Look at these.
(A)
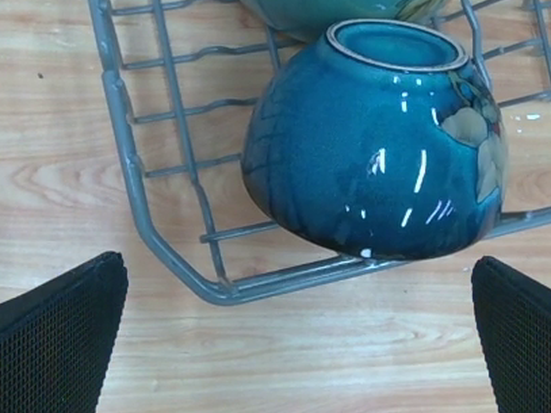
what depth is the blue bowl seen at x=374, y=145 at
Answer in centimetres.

about 21.4 centimetres

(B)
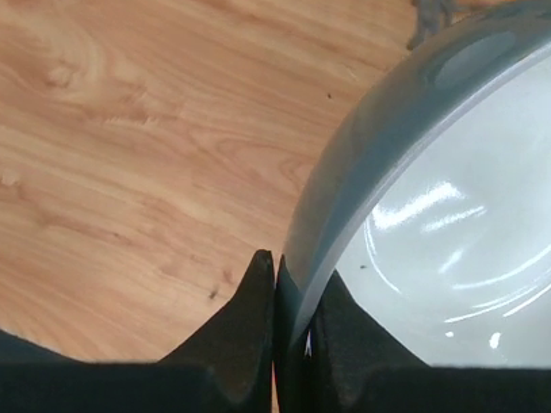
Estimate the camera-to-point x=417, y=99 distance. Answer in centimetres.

about 10.0 centimetres

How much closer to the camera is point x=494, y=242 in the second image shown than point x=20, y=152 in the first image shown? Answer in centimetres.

12.1 centimetres

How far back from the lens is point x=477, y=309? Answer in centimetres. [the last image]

about 18.5 centimetres

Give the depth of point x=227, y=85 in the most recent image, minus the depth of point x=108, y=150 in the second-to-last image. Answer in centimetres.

6.9 centimetres

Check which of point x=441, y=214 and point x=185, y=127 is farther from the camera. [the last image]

point x=185, y=127

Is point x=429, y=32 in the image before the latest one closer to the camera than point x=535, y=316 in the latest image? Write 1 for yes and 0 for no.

0

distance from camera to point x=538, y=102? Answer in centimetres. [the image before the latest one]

about 35.4 centimetres

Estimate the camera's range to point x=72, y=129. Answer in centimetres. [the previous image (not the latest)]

about 30.6 centimetres

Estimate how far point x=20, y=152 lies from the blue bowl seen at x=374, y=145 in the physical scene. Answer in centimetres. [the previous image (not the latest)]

about 18.8 centimetres

